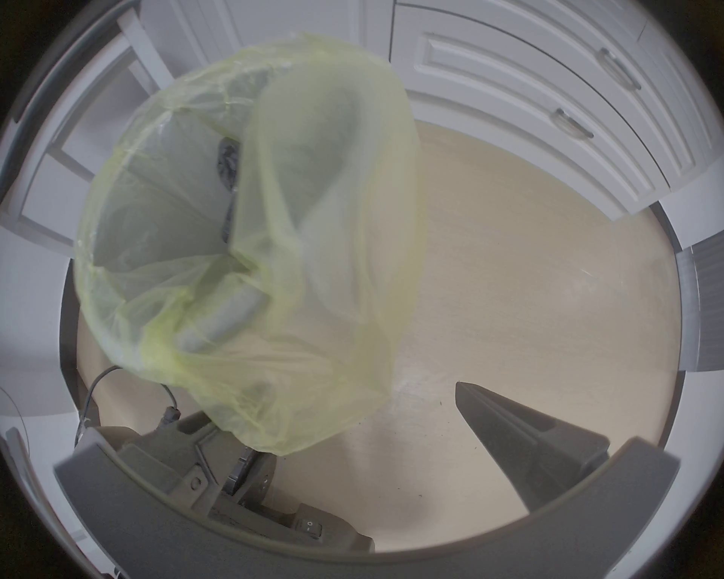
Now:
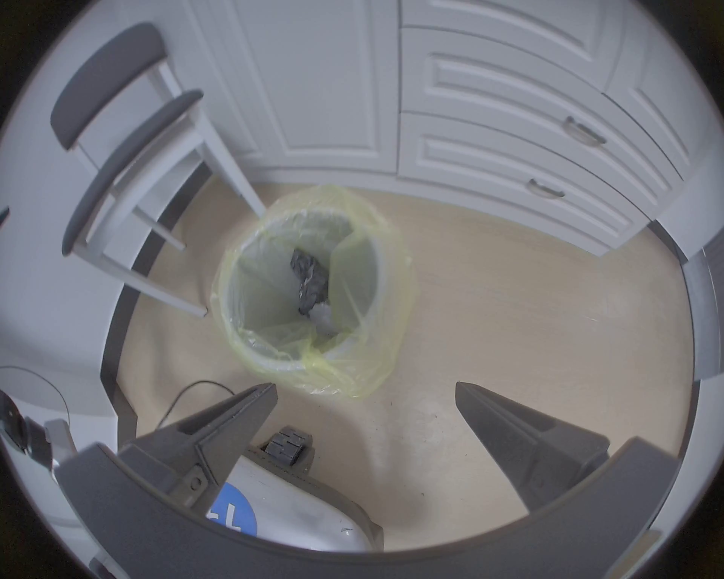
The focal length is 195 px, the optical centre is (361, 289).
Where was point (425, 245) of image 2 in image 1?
[425, 171]
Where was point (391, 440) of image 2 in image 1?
[379, 436]
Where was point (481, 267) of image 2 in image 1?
[496, 205]
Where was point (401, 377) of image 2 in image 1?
[393, 349]
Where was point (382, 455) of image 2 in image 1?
[368, 455]
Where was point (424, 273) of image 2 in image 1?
[423, 204]
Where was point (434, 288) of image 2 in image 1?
[439, 225]
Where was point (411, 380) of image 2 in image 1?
[408, 353]
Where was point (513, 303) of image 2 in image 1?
[534, 254]
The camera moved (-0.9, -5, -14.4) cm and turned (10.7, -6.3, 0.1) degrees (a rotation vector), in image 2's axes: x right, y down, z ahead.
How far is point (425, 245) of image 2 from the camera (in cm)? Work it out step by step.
Same point in image 1: (425, 171)
Lens distortion: too large to triangulate
Estimated depth ~ 50.6 cm
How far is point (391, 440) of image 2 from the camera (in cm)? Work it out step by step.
Same point in image 1: (379, 436)
Lens distortion: too large to triangulate
Estimated depth ~ 35.0 cm
